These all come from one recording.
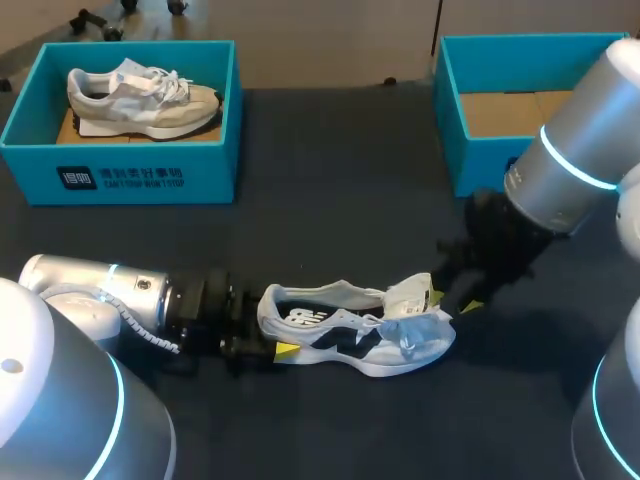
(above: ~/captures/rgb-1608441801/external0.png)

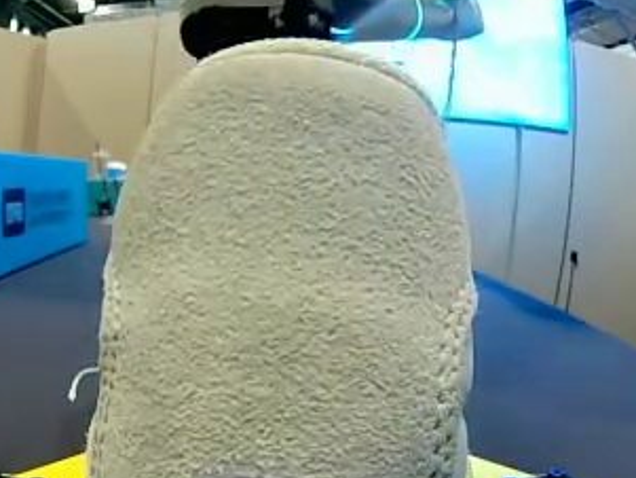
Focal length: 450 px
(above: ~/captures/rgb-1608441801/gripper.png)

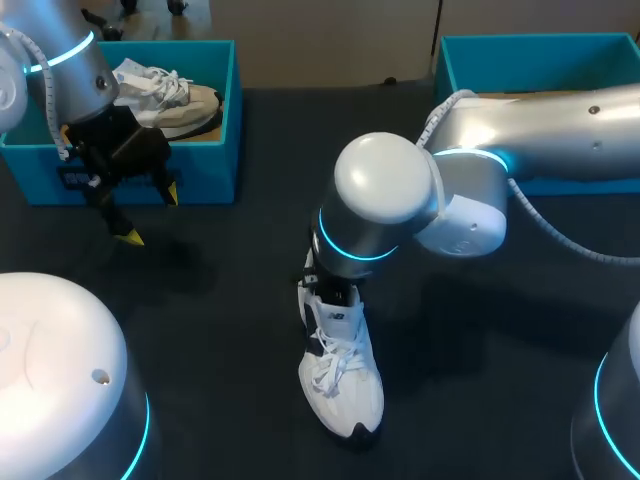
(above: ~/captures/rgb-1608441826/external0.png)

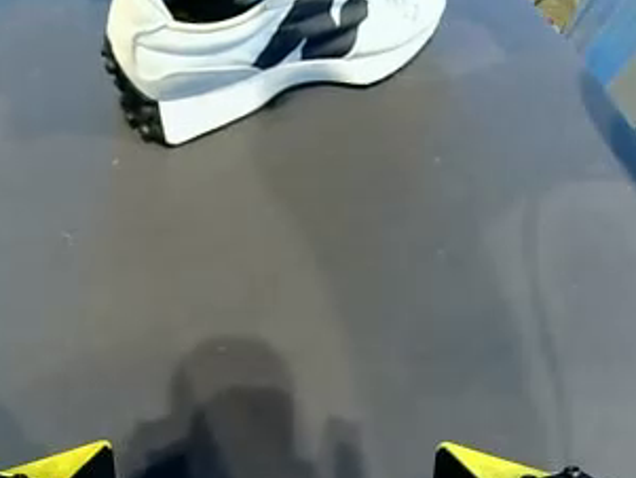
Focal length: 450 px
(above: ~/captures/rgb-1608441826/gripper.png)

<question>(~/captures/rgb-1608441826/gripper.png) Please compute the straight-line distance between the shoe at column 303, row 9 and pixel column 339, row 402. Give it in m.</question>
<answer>0.24 m</answer>
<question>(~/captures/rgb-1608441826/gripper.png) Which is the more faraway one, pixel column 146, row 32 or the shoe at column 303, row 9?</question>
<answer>The shoe at column 303, row 9 is the farther one.</answer>
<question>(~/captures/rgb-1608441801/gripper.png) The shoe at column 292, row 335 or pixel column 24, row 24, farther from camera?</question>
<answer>I'd go with pixel column 24, row 24.</answer>
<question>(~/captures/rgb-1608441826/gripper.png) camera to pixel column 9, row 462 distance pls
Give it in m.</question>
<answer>It's roughly 0.20 m from the lens.</answer>
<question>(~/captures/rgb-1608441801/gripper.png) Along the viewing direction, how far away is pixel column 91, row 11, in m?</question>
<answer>About 4.88 m.</answer>
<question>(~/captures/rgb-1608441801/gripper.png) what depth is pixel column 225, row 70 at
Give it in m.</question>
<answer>Approximately 0.07 m.</answer>
